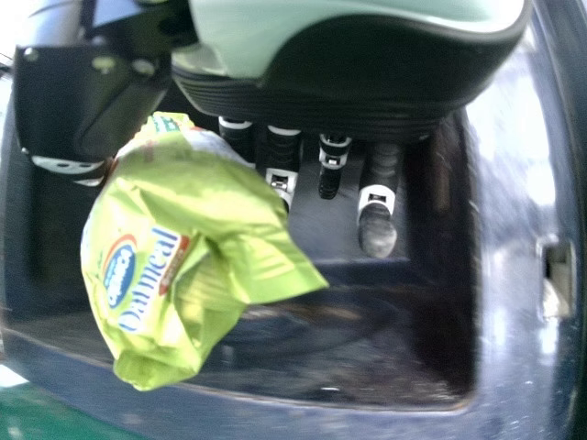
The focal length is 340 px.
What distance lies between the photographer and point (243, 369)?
141mm

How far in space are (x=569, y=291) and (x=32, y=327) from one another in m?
0.292

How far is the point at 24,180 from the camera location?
20.6cm

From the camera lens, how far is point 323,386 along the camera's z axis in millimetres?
124

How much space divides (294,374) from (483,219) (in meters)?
0.101

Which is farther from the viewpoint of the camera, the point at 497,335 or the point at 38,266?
the point at 38,266

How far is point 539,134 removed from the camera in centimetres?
9.4

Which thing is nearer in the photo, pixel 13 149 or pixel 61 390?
pixel 61 390

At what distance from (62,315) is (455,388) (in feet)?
0.878

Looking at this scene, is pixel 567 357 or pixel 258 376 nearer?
pixel 567 357

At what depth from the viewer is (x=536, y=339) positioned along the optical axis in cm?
9.1

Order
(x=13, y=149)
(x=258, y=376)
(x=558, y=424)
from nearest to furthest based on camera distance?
(x=558, y=424), (x=258, y=376), (x=13, y=149)

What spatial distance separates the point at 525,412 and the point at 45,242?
0.323m

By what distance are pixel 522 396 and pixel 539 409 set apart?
0.033ft

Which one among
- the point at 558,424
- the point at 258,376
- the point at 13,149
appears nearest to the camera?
the point at 558,424

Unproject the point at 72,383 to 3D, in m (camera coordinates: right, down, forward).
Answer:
(-0.127, 0.101, 0.136)

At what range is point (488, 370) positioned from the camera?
9.5 centimetres

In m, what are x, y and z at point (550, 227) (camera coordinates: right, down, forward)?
(0.080, 0.010, 0.092)

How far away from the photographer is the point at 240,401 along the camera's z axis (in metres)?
0.114

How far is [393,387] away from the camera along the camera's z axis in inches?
4.56

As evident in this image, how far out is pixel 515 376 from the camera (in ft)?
0.299

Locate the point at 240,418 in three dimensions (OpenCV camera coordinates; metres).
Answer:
(-0.026, 0.087, 0.114)

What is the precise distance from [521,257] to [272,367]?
11.6 centimetres
